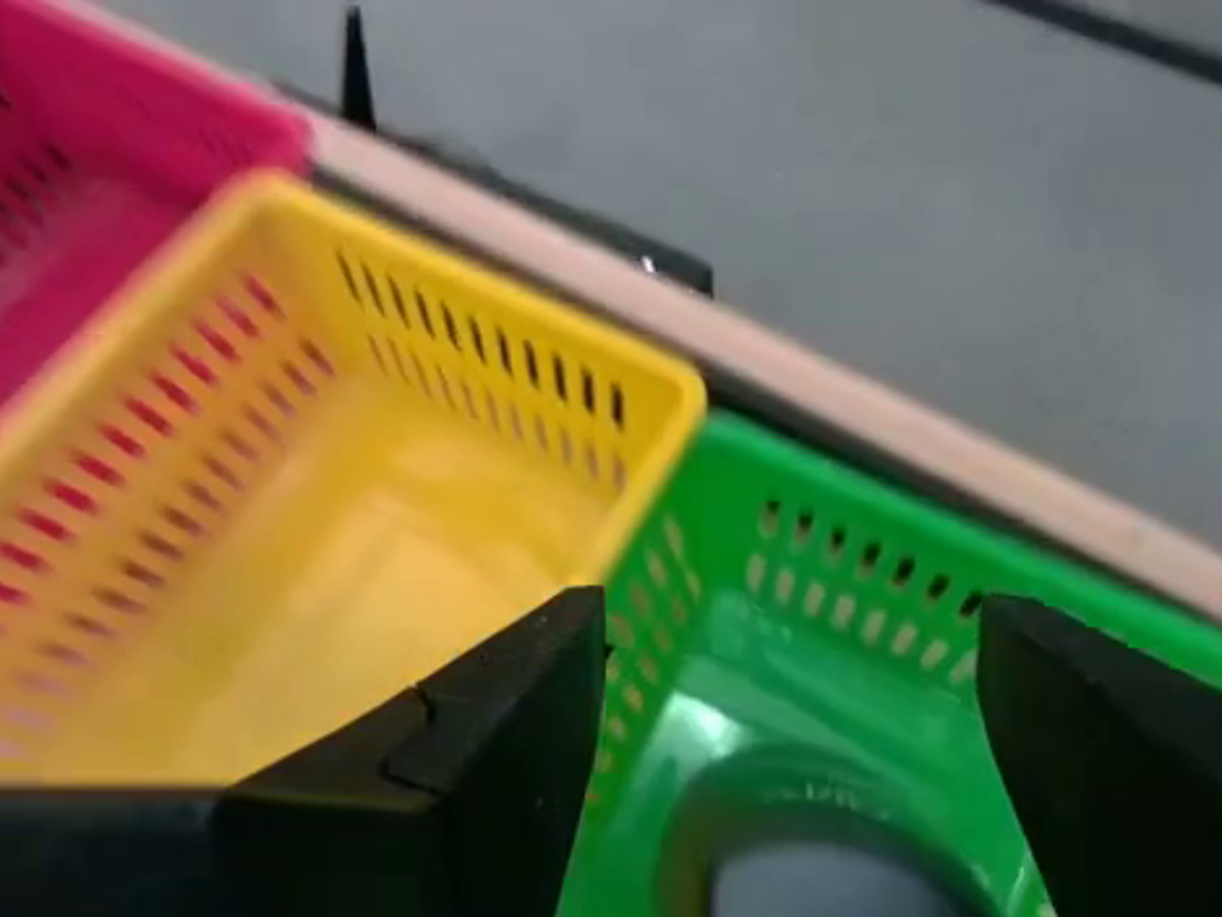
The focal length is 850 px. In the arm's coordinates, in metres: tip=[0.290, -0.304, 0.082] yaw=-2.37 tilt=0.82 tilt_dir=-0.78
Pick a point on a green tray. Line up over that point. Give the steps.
Green tray: at (920, 651)
Going straight down, the gripper lands at: (765, 738)
Error right in the picture: about 0.032 m
Error up in the picture: about 0.016 m
Picture right, in the arm's axes = (cos(yaw), sin(yaw)) = (cos(-2.37), sin(-2.37)) = (-0.717, -0.697)
Picture up, in the arm's axes = (-sin(yaw), cos(yaw)) = (0.697, -0.717)
Move = error right * picture right + error up * picture up = 0.032 * (-0.717, -0.697) + 0.016 * (0.697, -0.717) = (-0.012, -0.034) m
Goal = tip + move = (0.290, -0.304) + (-0.012, -0.034) = (0.278, -0.338) m
Distance to move = sqrt((-0.012)^2 + (-0.034)^2) = 0.036 m
Lined up before moving (within 0.02 m)? 0.036 >= 0.02, so no
